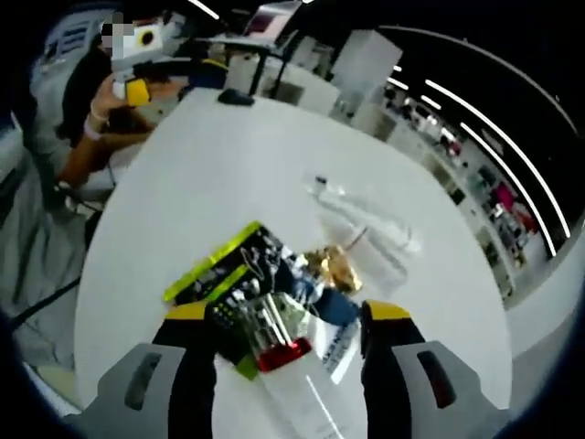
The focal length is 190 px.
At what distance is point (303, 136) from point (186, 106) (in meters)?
0.28

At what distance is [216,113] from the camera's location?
1.155ft

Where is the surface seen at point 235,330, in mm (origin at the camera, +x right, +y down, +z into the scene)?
(-41, 85, 127)

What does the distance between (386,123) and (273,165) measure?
3511mm

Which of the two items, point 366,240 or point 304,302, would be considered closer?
point 304,302

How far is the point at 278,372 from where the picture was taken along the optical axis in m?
0.09

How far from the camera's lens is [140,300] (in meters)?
0.11

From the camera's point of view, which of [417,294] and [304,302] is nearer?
[304,302]

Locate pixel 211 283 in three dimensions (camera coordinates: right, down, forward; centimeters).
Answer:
(-6.4, 5.2, 14.4)

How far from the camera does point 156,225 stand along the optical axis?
158 mm

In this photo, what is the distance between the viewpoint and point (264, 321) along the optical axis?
0.11m

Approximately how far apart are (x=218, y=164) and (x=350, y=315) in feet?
0.81

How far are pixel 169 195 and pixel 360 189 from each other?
1.051 ft

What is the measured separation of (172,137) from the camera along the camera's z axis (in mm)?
251

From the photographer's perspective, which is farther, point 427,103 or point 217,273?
point 427,103

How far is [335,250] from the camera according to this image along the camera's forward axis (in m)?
0.23

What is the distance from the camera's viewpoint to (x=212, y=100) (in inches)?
15.70

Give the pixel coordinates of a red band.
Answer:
(278, 347)
